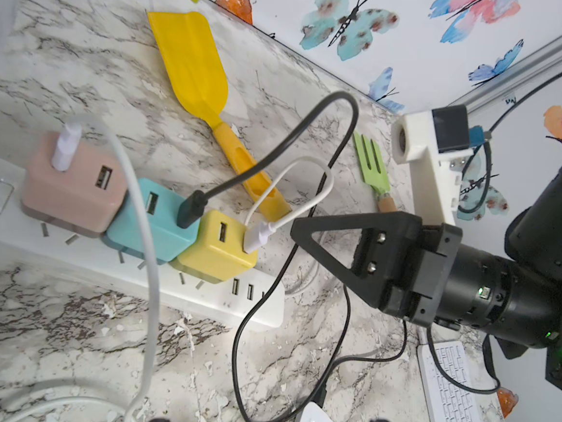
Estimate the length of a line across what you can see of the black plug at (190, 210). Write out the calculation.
Real size ~ 2.2 cm
Endpoints: (176, 224), (206, 196)
Apparent size = sqrt((206 - 176)**2 + (224 - 196)**2) = 41 px
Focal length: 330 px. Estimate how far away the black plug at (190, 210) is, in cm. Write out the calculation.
Distance from the camera = focal length * real size / apparent size = 330 * 2.2 / 41 = 17.7 cm
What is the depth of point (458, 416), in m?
0.463
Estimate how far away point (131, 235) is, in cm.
18.0
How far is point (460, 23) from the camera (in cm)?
51.9
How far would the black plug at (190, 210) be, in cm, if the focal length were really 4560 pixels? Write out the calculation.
Distance from the camera = focal length * real size / apparent size = 4560 * 2.2 / 41 = 244.7 cm
